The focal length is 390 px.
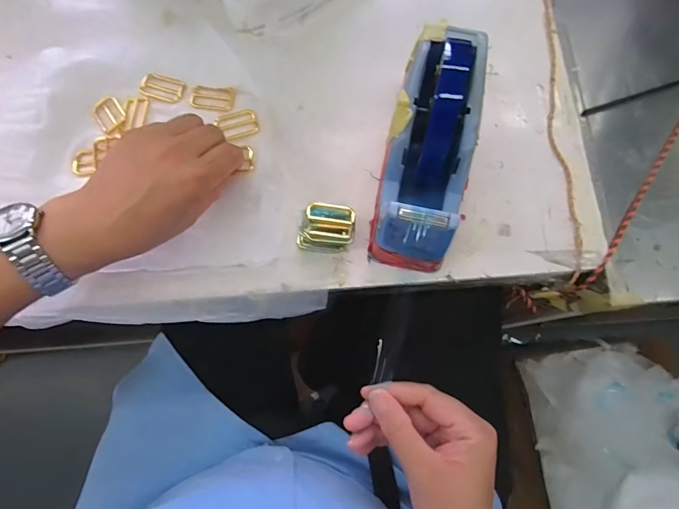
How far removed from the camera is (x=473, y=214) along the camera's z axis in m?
0.401

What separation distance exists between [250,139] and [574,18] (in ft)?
2.616

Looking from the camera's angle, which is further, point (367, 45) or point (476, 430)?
point (367, 45)

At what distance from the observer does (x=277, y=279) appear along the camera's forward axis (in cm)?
38.6

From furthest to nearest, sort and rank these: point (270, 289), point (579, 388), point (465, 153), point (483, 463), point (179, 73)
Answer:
point (579, 388), point (179, 73), point (270, 289), point (465, 153), point (483, 463)

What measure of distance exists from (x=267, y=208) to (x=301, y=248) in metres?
0.055

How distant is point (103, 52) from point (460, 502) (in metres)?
0.546

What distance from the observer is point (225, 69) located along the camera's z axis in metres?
0.439

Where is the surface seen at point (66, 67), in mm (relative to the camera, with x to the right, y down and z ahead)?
(-284, -194, 420)

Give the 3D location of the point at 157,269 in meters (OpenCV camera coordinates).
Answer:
(-0.172, 0.014, 0.373)

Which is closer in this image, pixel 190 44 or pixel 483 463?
pixel 483 463

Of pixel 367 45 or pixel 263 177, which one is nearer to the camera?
pixel 263 177

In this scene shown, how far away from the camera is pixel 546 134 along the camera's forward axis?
1.354 ft

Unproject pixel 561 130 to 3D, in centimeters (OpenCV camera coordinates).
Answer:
(23.6, -13.1, 41.8)

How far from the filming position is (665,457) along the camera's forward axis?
0.684 metres

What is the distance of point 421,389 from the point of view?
0.996 feet

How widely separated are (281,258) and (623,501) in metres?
0.678

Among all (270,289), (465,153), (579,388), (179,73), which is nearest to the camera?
(465,153)

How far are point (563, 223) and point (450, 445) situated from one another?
247 millimetres

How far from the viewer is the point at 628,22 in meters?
0.737

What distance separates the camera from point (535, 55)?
1.443 feet

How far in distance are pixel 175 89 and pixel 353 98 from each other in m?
0.194

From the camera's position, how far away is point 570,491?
0.640 m
